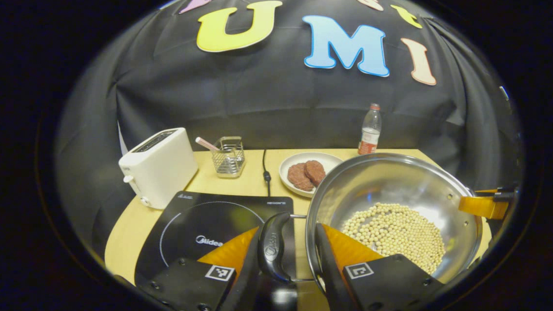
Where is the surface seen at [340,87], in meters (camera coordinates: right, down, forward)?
(0.230, -0.286, 0.486)

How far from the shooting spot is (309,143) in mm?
617

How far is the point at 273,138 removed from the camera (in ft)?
2.006

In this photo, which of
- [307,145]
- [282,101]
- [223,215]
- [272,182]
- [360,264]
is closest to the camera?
[360,264]

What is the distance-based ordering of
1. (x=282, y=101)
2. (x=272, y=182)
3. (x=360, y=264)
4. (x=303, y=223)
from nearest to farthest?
(x=360, y=264) → (x=303, y=223) → (x=272, y=182) → (x=282, y=101)

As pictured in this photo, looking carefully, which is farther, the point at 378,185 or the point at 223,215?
the point at 223,215

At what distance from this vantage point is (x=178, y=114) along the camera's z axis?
53.6cm

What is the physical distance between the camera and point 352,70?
45.1 cm

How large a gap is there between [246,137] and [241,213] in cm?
39.6

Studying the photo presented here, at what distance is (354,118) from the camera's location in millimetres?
540

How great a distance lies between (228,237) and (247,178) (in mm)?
264

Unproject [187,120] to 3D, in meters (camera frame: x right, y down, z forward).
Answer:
(-0.370, -0.165, 0.555)

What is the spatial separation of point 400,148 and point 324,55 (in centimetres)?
57.4

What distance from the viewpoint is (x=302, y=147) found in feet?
2.064

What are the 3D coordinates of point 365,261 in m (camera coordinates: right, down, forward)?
(0.054, 0.074, 0.063)

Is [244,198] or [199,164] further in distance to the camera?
[199,164]

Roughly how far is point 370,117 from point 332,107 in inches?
6.05

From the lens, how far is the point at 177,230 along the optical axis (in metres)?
0.223

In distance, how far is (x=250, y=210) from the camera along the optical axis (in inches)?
11.04

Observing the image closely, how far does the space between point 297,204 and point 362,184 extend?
0.198 metres

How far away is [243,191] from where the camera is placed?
1.374 feet

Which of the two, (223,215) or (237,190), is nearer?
(223,215)

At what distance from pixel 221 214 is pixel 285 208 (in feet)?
0.420
